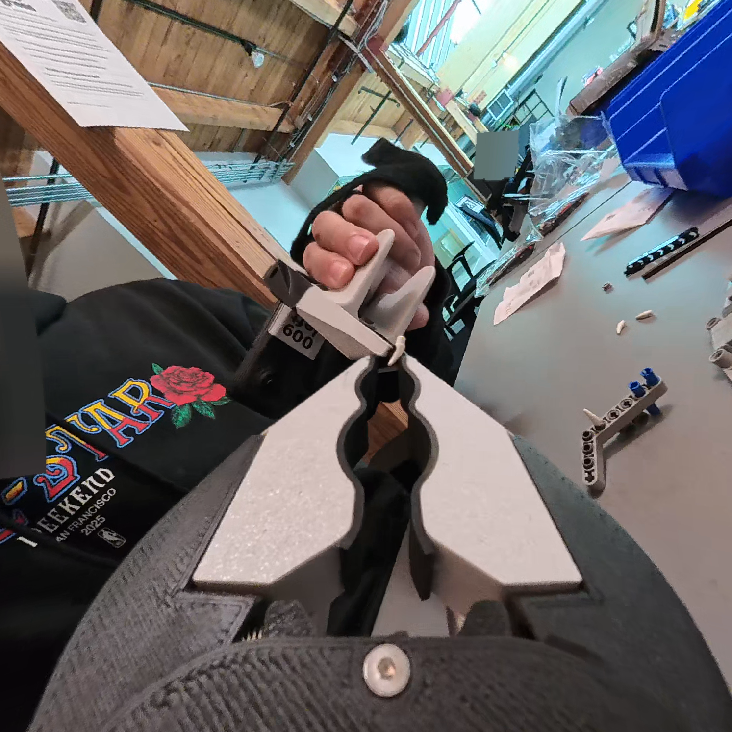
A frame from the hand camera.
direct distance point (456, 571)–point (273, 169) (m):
5.7
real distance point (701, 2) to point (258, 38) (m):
3.7
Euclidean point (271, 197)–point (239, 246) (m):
4.6
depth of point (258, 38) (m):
4.0
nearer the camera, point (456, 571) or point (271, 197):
point (456, 571)
